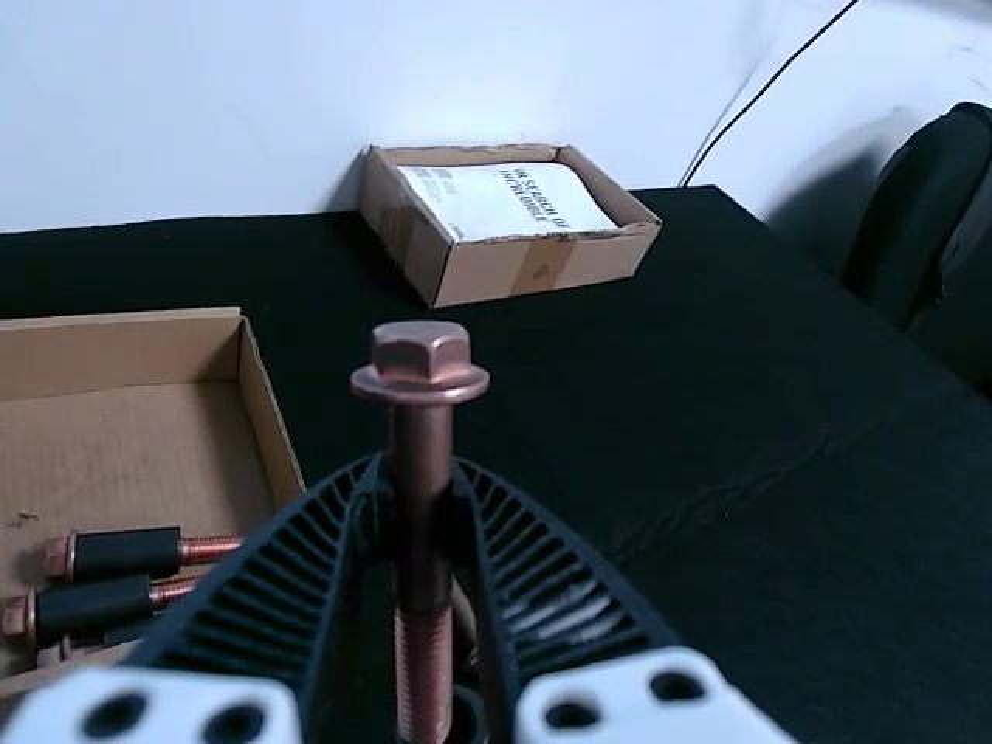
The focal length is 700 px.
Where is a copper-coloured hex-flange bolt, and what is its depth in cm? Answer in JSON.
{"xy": [157, 551], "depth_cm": 25.6}
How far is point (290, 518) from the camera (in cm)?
10.4
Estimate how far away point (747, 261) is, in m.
0.633
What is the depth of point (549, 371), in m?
0.433
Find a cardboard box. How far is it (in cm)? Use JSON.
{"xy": [450, 272], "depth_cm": 41.2}
